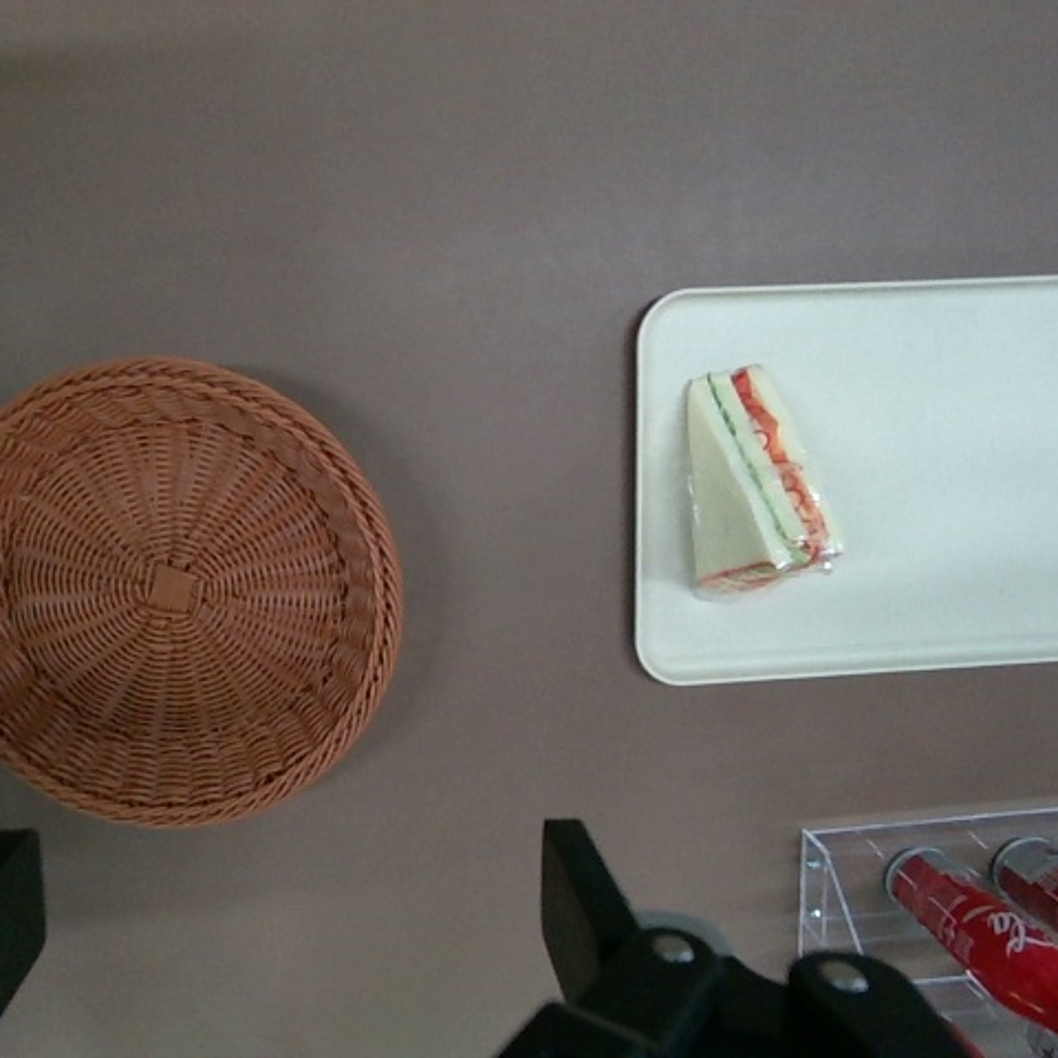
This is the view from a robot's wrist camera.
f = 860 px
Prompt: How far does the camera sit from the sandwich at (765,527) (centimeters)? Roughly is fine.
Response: 50 cm

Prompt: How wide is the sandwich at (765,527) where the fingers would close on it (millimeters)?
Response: 80 mm

